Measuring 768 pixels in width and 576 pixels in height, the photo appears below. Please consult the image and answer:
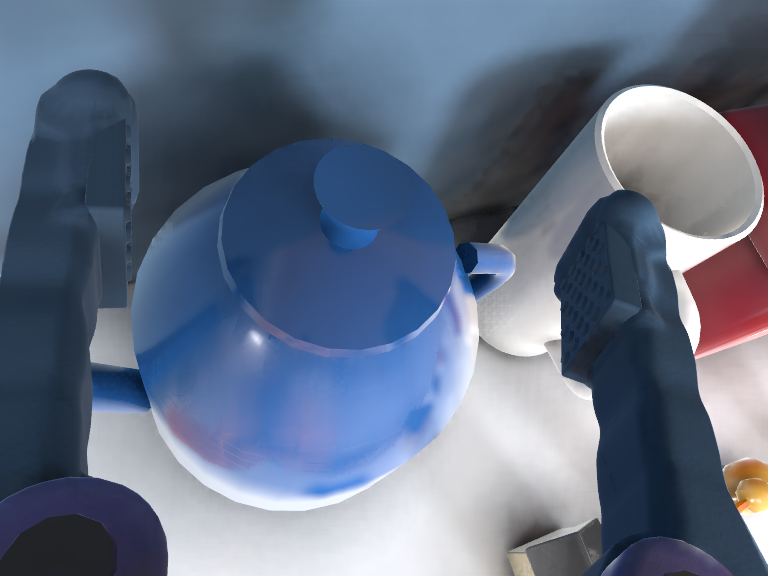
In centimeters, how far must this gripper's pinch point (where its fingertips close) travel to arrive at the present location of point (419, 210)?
4.1

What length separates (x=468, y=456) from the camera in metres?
0.32

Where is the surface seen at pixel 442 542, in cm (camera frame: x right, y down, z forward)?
(2.9, 12.7, 30.0)

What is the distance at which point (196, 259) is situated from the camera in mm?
172

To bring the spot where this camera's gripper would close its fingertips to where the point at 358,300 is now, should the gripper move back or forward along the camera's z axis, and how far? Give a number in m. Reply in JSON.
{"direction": "forward", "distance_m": 0.022}

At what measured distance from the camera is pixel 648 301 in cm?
11.0

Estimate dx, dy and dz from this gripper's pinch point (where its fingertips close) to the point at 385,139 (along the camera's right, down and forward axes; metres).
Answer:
(0.004, -0.045, 0.137)

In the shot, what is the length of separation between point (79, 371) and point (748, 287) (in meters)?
0.29

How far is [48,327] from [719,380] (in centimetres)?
40.1

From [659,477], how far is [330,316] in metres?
0.09

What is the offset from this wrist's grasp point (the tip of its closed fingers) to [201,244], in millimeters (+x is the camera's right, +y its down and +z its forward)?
(-49, 9, 39)

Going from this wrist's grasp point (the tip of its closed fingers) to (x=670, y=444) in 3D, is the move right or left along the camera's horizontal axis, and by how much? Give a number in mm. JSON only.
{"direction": "right", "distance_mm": 44}

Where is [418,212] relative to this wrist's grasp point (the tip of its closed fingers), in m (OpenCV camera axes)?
(0.013, 0.000, 0.038)

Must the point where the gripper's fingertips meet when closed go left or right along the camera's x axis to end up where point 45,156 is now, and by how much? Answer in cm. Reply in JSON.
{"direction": "left", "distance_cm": 5.2}

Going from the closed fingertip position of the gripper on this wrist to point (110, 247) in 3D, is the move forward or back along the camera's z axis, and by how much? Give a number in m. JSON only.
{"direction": "back", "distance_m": 0.039}

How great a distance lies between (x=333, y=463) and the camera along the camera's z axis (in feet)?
0.61

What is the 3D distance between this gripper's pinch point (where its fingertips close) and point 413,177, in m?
0.05

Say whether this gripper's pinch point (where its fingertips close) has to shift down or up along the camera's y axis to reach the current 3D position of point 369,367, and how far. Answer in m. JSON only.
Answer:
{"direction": "down", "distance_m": 0.044}

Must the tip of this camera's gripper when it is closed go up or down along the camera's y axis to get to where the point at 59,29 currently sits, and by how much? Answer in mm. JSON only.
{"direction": "up", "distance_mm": 49}

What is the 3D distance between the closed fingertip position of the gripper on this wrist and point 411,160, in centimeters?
16.9
